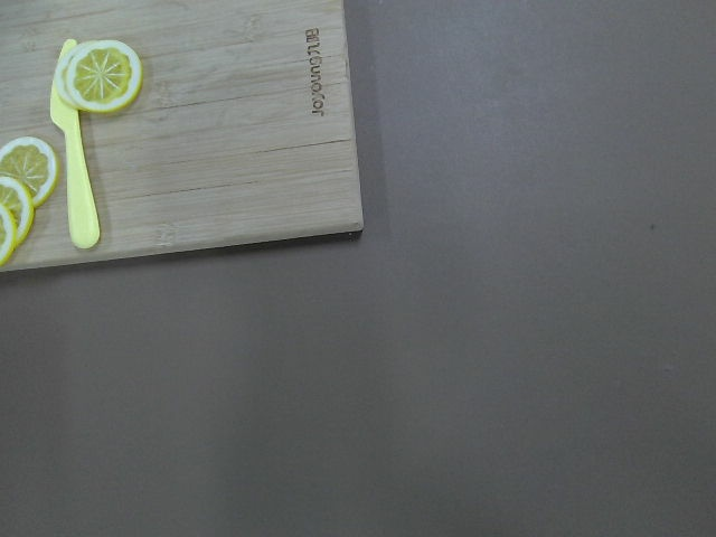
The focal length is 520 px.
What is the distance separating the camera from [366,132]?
15.38 inches

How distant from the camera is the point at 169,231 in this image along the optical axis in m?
0.380

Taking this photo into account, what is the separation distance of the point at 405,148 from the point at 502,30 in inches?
4.56

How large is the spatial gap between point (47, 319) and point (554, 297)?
0.378 m

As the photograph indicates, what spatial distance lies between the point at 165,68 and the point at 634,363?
0.403 metres

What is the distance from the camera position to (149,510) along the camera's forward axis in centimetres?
36.8

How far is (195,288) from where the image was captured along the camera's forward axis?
389 mm

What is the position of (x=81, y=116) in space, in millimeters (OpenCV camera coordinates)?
(-216, -117, 401)

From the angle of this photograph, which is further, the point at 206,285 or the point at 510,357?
the point at 206,285

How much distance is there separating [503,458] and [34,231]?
14.96 inches

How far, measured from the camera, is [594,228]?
0.359 metres

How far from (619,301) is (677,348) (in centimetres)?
4.7

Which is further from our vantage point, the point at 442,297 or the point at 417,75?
the point at 417,75

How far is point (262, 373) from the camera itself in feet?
1.225

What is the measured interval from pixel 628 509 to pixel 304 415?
0.220m

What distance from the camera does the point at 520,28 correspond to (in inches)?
15.26

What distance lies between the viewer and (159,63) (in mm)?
402

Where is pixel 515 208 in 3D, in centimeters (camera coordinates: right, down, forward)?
(11.1, -4.1, 36.8)

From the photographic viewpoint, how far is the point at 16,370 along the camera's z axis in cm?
39.7

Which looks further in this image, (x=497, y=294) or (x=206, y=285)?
(x=206, y=285)

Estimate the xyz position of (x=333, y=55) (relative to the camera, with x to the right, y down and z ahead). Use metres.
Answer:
(-0.019, -0.158, 0.386)
